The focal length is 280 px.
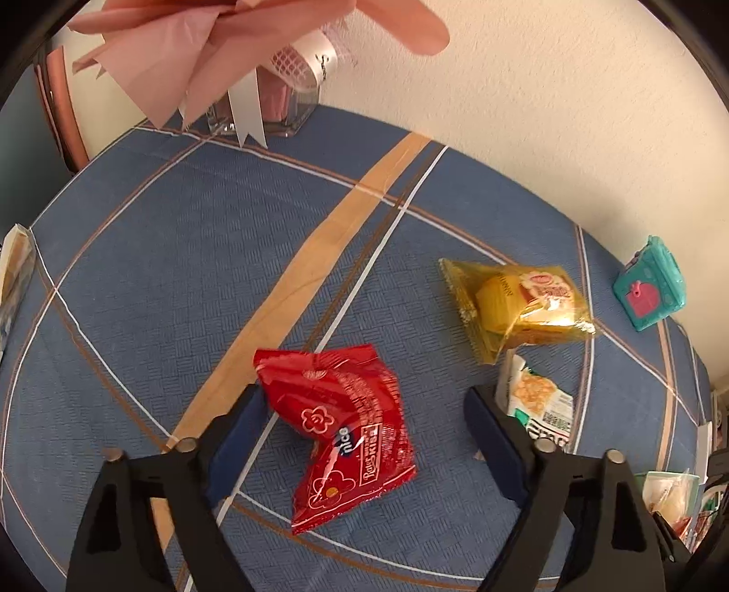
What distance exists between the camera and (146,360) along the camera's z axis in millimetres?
131

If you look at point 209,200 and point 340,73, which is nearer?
point 209,200

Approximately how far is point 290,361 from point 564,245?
0.29m

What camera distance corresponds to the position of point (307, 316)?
162mm

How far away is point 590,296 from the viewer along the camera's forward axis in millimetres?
212

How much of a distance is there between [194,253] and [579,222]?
0.42m

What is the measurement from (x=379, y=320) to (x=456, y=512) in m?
0.12

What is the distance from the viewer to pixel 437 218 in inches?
8.48

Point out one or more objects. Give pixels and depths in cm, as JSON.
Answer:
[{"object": "blue checked tablecloth", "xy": [182, 273], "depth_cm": 16.0}, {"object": "red snack packet", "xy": [351, 433], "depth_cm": 10.1}]

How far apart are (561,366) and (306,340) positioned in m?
0.18

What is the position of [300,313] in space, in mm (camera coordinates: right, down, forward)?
(-37, 0, 162)

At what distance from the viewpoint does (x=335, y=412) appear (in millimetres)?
105

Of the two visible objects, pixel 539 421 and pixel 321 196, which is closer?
pixel 539 421

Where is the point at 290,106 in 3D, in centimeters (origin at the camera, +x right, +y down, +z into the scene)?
(-7.9, -22.4, 23.5)

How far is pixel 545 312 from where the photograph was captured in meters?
0.14

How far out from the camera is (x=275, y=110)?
226 mm

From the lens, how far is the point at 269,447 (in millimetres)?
126

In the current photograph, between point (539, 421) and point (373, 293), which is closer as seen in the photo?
point (539, 421)
